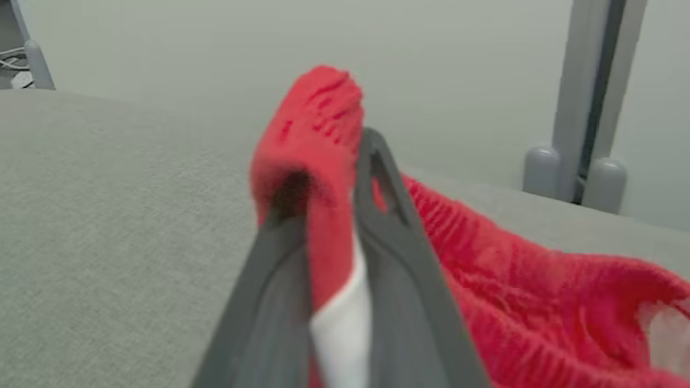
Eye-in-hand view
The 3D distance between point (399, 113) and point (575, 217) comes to 0.353 metres.
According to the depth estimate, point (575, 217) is 0.372 metres from the camera.
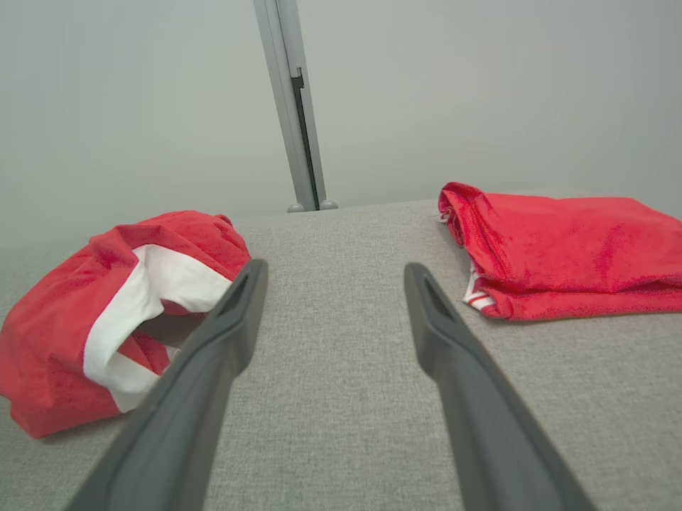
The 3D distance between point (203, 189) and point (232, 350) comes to 0.716 metres.
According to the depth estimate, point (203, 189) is 0.724 metres from the camera.
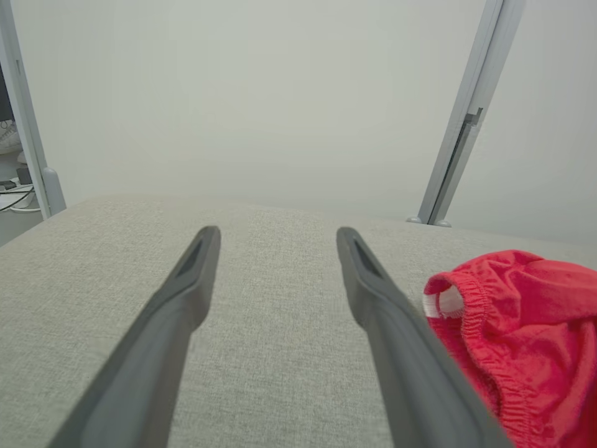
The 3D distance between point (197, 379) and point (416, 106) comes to 0.626 metres.
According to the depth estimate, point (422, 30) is 0.556 metres from the camera.
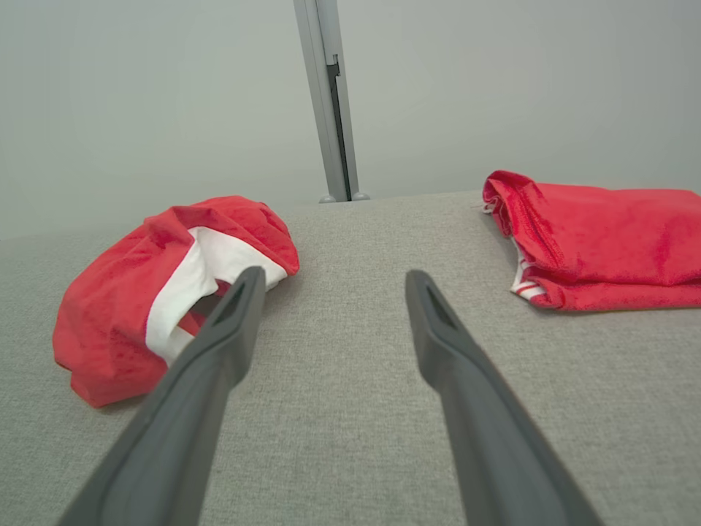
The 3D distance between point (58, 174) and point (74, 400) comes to 0.783 metres.
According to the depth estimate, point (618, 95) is 0.578 metres from the camera.
